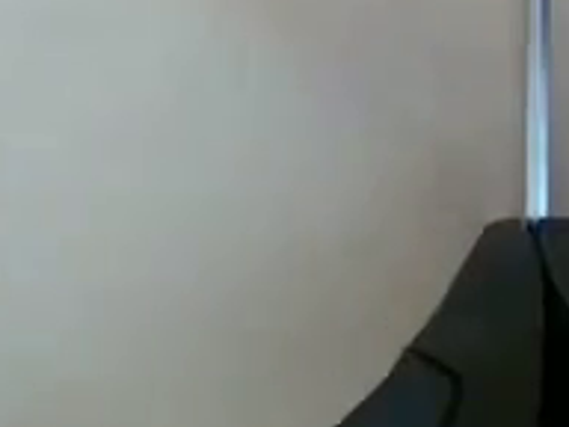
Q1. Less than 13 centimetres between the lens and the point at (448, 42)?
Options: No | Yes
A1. Yes

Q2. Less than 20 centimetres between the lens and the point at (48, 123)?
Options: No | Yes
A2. Yes

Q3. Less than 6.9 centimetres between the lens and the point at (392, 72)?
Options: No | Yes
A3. No

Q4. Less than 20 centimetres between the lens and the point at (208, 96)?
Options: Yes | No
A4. Yes

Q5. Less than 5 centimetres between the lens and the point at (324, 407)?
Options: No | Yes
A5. No

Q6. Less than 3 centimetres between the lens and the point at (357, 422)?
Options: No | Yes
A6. No

